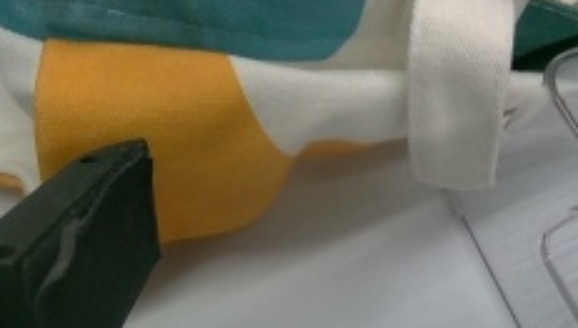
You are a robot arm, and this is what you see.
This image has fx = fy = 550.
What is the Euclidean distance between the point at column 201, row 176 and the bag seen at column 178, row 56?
2.9 centimetres
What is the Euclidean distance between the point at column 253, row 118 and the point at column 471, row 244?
10.7 centimetres
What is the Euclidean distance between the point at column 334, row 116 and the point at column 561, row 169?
12.8 centimetres
